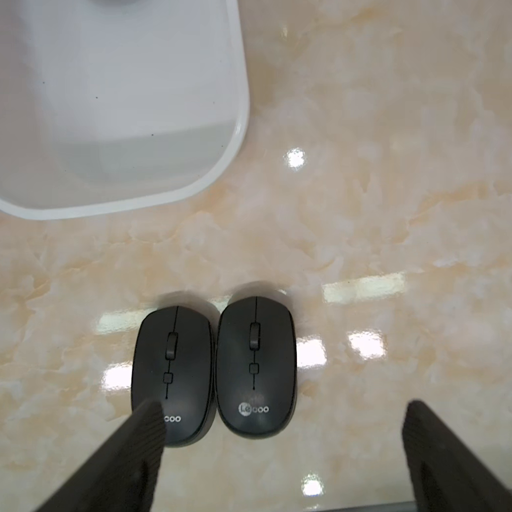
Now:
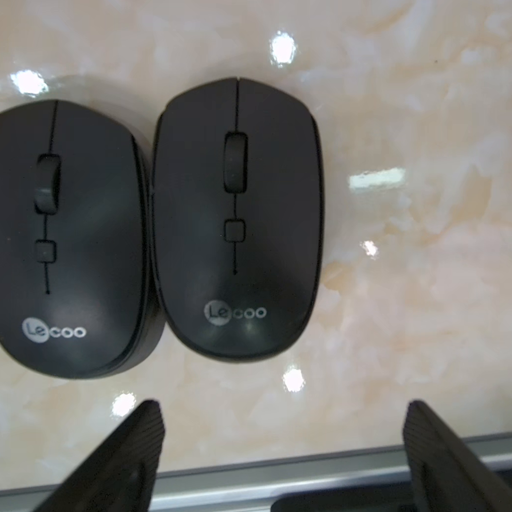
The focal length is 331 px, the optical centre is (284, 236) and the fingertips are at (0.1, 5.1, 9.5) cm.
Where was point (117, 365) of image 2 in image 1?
[191, 439]
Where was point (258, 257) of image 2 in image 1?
[265, 381]
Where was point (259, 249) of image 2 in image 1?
[265, 377]
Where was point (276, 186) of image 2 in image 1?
[273, 347]
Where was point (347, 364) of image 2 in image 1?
[320, 444]
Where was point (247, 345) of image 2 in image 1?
[259, 427]
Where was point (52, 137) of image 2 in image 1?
[175, 324]
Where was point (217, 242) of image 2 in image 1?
[245, 374]
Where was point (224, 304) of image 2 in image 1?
[248, 404]
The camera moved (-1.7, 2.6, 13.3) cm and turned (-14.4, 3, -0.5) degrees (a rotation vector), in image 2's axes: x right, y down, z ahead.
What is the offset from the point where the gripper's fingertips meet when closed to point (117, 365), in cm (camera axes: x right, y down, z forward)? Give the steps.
Same point in image 1: (191, 439)
Lens distortion: small
Without the rotation = (191, 439) rotated by (14.4, -3, 0.5) degrees = (182, 339)
Disparity in x = 182 − 117 = 65 px
Pixels from centre = 182 − 284 = -102 px
Depth = (focal length × move right − pixels from centre × move ahead) ÷ disparity = (331 × (-1.7) − (-102) × 13.3) ÷ 65 = (-562.7 − (-1356.6)) ÷ 65 = 793.9 ÷ 65 = 12.2 cm
Right of the camera ≈ -6.1 cm
Down from the camera ≈ 4.5 cm
Offset = (right, down, depth) − fingertips = (-6.1, 4.5, 12.2) − (0.1, 5.1, 9.5) = (-6.2, -0.6, 2.7) cm
Is that point where the fingertips would close? no
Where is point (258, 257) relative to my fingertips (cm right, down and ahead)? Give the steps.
Same point in image 1: (265, 381)
Lens distortion: small, but non-square pixels can throw off triangulation
Depth by eye ≈ 10.6 cm
Right of the camera = (x − centre x) × depth ÷ focal length = (258 − 284) × 10.6 ÷ 331 = -0.8 cm
Down from the camera = (y − centre y) × depth ÷ focal length = (257 − 236) × 10.6 ÷ 331 = 0.7 cm
Offset = (right, down, depth) − fingertips = (-0.8, 0.7, 10.6) − (0.1, 5.1, 9.5) = (-0.9, -4.4, 1.1) cm
Is that point where the fingertips would close? no
